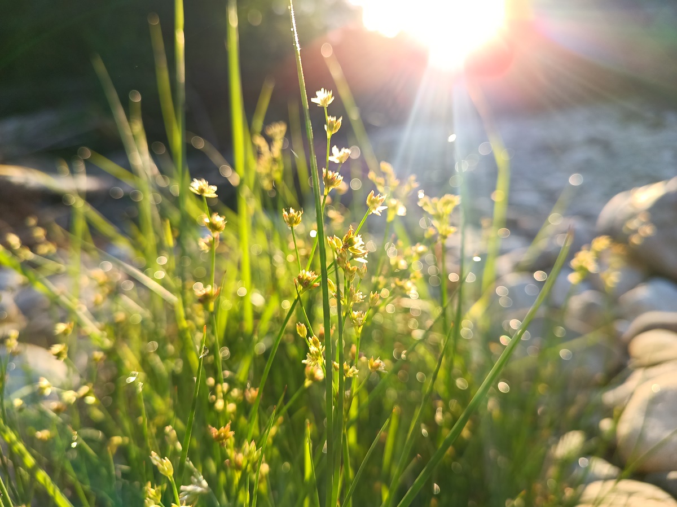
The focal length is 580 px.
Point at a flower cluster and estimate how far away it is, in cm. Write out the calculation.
Position in the image: (270, 155)
Edges: (267, 190), (273, 123)
Span in the image = √((273 − 267)² + (190 − 123)²) = 67 px
True span ≈ 3.3 cm
Depth = focal length × true span ÷ span in the image = 580 × 3.3 ÷ 67 = 28.6 cm
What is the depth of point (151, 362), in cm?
36.3
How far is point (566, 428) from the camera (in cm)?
38.9
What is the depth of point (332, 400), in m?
0.185
